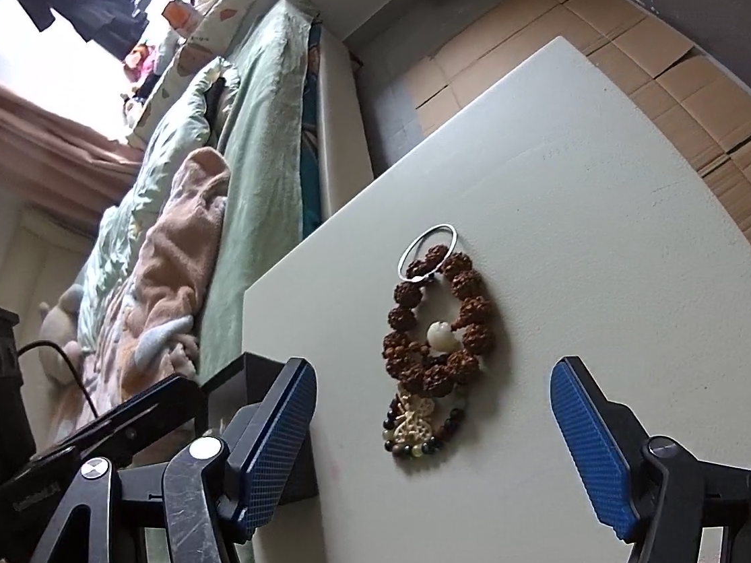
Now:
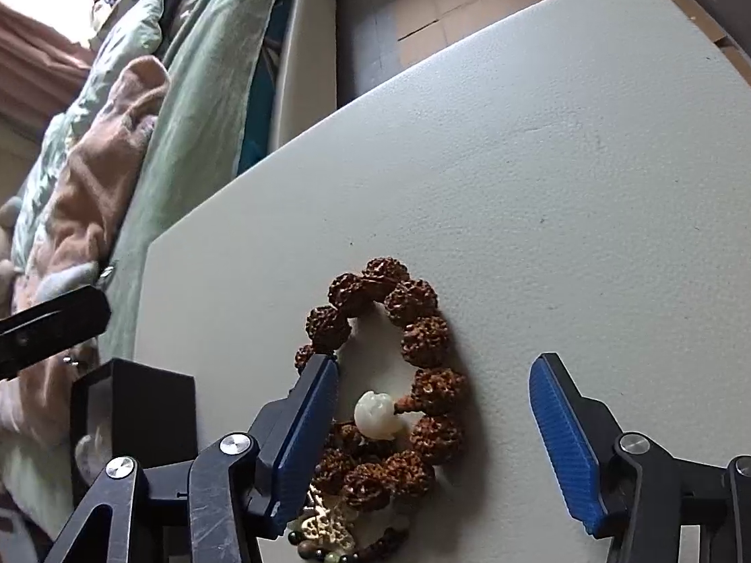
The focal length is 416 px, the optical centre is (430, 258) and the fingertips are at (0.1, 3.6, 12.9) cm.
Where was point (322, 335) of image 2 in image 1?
[404, 298]
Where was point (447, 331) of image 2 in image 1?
[478, 275]
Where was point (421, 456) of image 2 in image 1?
[469, 349]
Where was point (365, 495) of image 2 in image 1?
[438, 380]
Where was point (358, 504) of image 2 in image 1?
[434, 388]
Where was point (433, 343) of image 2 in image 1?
[471, 282]
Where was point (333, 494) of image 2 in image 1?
[417, 394]
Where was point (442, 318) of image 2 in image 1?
[474, 269]
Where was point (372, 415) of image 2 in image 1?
[438, 332]
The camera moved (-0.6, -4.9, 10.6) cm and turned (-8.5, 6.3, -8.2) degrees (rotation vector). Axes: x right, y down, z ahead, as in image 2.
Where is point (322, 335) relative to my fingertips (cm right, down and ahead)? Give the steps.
In image 1: (404, 298)
Lens distortion: small
With the camera's turn undone = (404, 298) rotated by (8.5, -6.3, 8.2) degrees = (357, 229)
Disparity in y = 229 - 335 = -106 px
Pixels from centre = 229 - 258 = -29 px
Depth = (focal length * move down - pixels from centre * move ahead) / disparity = (416 * (-4.9) - (-29) * 10.6) / (-106) = (-2038.4 - (-307.4)) / (-106) = -1731 / (-106) = 16.3 cm
Right of the camera ≈ -4.4 cm
Down from the camera ≈ 3.1 cm
From the fingertips = (right, down, depth) - fingertips = (-4.4, 3.1, 16.3) - (0.1, 3.6, 12.9) = (-4.5, -0.5, 3.4) cm
If I closed now, would that point be between the fingertips? no
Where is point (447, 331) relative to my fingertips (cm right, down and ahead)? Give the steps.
In image 1: (478, 275)
Lens distortion: small
With the camera's turn undone = (478, 275) rotated by (8.5, -6.3, 8.2) degrees = (434, 217)
Disparity in y = 217 - 331 = -114 px
Pixels from centre = 217 - 258 = -41 px
Depth = (focal length * move down - pixels from centre * move ahead) / disparity = (416 * (-4.9) - (-41) * 10.6) / (-114) = (-2038.4 - (-434.6)) / (-114) = -1603.8 / (-114) = 14.1 cm
Right of the camera = (x - centre x) * depth / focal length = (447 - 430) * 14.1 / 416 = 0.6 cm
Down from the camera = (y - centre y) * depth / focal length = (331 - 258) * 14.1 / 416 = 2.5 cm
From the fingertips = (right, down, depth) - fingertips = (0.6, 2.5, 14.1) - (0.1, 3.6, 12.9) = (0.5, -1.1, 1.2) cm
If I closed now, would that point be between the fingertips? maybe
